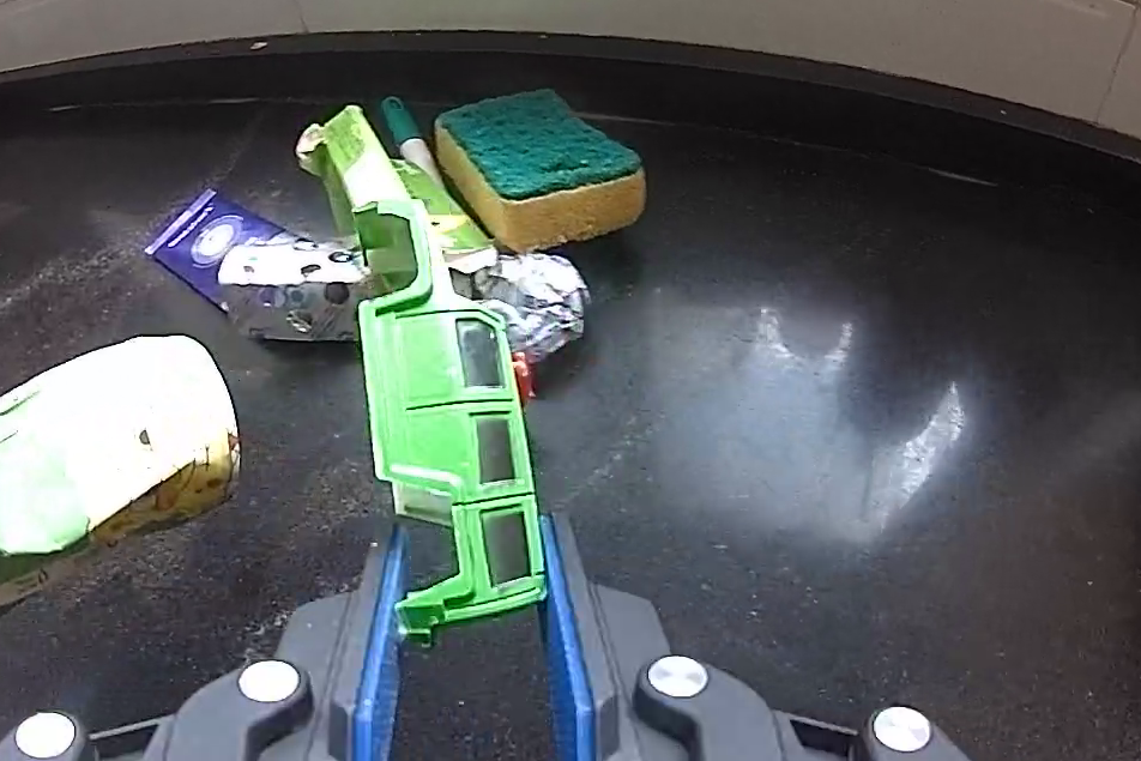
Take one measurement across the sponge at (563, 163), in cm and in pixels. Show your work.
Real size ≈ 7.7 cm
Opposite edges: (454, 187), (628, 149)
Size in pixels = √((628 − 454)² + (187 − 149)²) = 178 px
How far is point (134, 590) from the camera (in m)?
0.286
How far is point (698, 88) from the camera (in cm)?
33.0
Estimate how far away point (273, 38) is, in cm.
42.0
